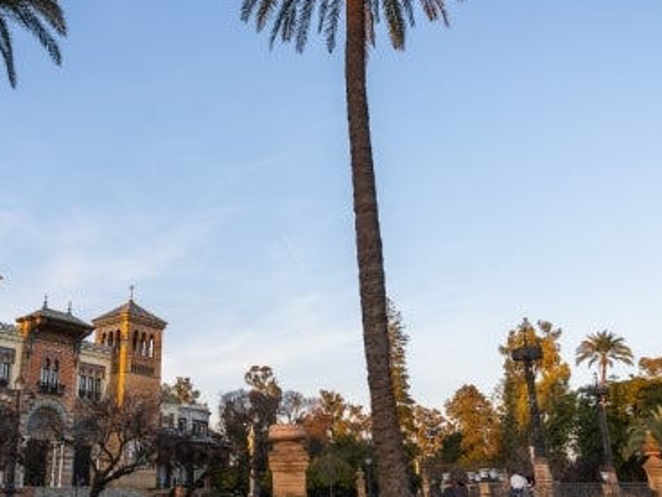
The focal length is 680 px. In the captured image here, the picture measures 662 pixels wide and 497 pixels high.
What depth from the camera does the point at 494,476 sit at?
42434 mm

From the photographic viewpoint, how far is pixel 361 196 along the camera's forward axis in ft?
41.4

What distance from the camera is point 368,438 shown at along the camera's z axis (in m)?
59.5

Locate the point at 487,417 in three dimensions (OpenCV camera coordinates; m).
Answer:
(12.67, 14.11, 57.09)

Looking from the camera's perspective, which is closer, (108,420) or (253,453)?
(108,420)

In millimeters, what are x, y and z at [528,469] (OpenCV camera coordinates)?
(14050, 16100, 49980)

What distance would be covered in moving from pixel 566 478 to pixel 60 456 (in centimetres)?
3656

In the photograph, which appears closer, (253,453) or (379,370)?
(379,370)

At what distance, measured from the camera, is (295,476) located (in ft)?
25.1

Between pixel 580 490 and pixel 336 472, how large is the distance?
1995cm

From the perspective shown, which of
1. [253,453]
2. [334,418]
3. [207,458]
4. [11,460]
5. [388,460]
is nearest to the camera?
[388,460]

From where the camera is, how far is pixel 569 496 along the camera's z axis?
102 ft

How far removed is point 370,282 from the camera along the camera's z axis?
475 inches

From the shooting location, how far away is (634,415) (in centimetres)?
5252

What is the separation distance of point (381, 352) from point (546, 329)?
4743 centimetres

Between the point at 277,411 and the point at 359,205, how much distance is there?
5122cm

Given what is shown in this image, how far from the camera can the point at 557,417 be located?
5171 centimetres

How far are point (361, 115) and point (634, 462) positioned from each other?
4581 cm

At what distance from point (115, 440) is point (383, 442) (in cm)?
3484

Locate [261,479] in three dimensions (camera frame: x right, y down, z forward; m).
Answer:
(-5.47, 17.98, 50.76)

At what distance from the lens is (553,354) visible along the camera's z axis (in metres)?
54.1

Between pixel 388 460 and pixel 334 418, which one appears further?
pixel 334 418

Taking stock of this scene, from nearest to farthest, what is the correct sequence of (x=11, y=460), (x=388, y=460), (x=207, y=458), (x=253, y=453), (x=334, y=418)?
1. (x=388, y=460)
2. (x=11, y=460)
3. (x=207, y=458)
4. (x=253, y=453)
5. (x=334, y=418)
